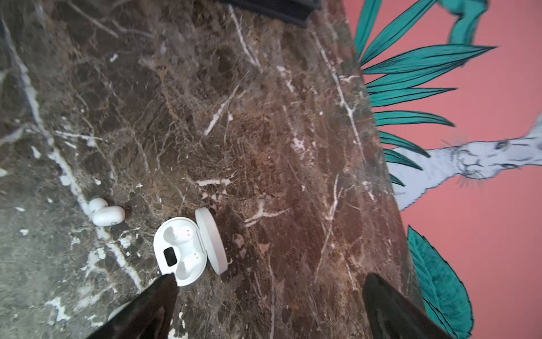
<question>With 12 o'clock as straight ahead, which is closer to the direction of the white charging case at (174, 249) for a viewer at the camera looking where it looks: 9 o'clock or 3 o'clock?</question>
<answer>9 o'clock</answer>
<question>Suppose the image is cut down the middle and the two halves trade places. Would the white charging case at (174, 249) then sit in the right-hand half?</question>
<answer>yes</answer>
